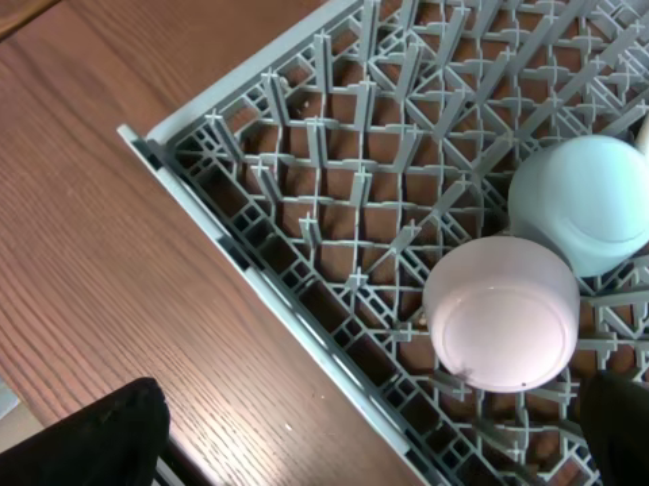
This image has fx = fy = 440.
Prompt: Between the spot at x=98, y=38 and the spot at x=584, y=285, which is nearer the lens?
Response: spot at x=584, y=285

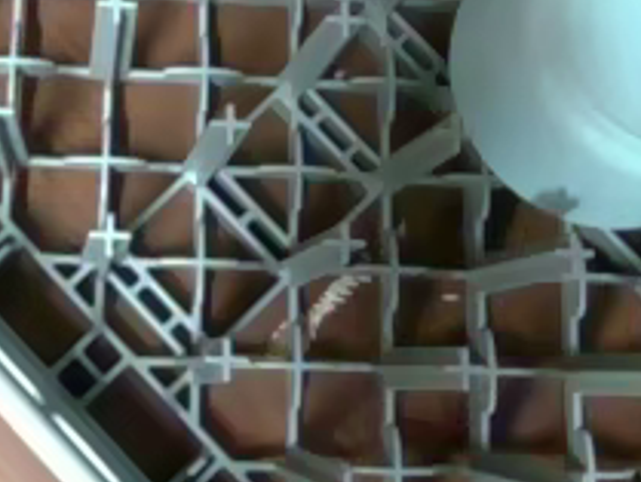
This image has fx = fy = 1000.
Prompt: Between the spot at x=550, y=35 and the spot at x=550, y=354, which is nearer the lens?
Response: spot at x=550, y=35

